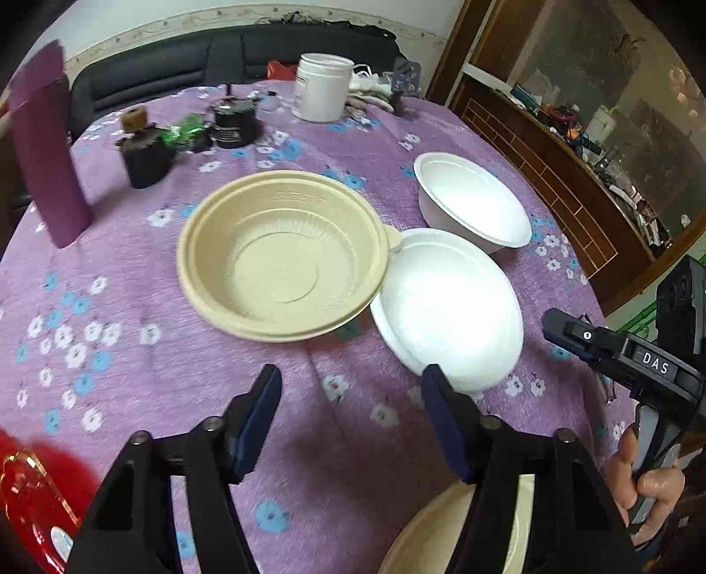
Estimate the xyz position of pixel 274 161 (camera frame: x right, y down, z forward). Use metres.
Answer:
(-0.092, -0.161, 0.284)

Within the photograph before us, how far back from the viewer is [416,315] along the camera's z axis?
217 millimetres

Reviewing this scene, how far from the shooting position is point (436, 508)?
107 millimetres

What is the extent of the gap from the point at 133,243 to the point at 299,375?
19.9cm

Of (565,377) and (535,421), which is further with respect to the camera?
(565,377)

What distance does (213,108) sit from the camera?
0.805ft

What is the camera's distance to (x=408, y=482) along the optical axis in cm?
15.2

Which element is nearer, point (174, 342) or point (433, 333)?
point (174, 342)

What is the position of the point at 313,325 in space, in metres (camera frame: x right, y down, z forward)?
(-0.021, 0.015, 0.145)

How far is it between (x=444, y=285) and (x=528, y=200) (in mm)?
281

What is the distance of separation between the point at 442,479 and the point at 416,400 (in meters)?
0.07

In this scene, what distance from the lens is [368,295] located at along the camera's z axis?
0.532 ft

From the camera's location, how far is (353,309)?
15.5cm

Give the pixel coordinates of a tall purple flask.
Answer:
[44,146]

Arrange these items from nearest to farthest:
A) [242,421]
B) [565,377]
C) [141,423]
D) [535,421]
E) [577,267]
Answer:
[242,421] → [141,423] → [535,421] → [565,377] → [577,267]

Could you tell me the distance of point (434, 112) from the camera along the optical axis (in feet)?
1.62

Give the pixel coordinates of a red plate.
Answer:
[31,490]

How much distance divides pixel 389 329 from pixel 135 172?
12.27 inches

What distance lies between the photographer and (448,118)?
1.601 feet

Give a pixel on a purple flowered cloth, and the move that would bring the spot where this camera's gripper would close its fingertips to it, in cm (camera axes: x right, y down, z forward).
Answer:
(146, 384), offset (-14.3, 2.6, 1.1)

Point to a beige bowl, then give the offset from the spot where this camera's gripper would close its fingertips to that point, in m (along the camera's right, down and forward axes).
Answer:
(283,256), offset (-0.057, -0.068, 0.088)

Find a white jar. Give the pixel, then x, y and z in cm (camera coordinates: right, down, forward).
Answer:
(324, 88), at (-4.0, -30.2, 30.8)

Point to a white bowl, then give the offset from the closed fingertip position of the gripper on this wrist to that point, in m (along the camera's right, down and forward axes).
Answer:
(450, 305), offset (0.085, -0.028, 0.093)
